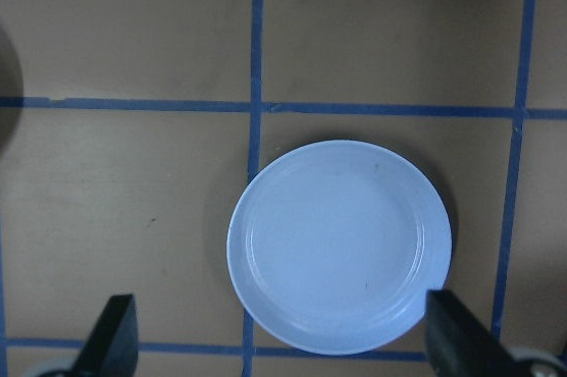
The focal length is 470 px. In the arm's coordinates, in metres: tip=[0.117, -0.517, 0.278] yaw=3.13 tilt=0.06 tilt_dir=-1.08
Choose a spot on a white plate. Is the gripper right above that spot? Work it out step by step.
White plate: at (339, 238)
Where the gripper would land: (265, 178)
Gap right in the image ≈ 0.069 m
Gap up in the image ≈ -0.061 m
Image right, in the arm's axes = (cos(yaw), sin(yaw)) = (cos(3.13), sin(3.13)) = (-1.000, 0.012)
Image up, in the arm's axes = (-sin(yaw), cos(yaw)) = (-0.012, -1.000)
Move = gap right × image right + gap up × image up = 0.069 × (-1.000, 0.012) + (-0.061) × (-0.012, -1.000) = (-0.068, 0.062) m
Target = tip + move = (0.117, -0.517) + (-0.068, 0.062) = (0.049, -0.455) m
Distance to move = √((-0.068)² + 0.062²) = 0.092 m
Lined up (within 0.02 m)? 0.092 ≥ 0.02, so no
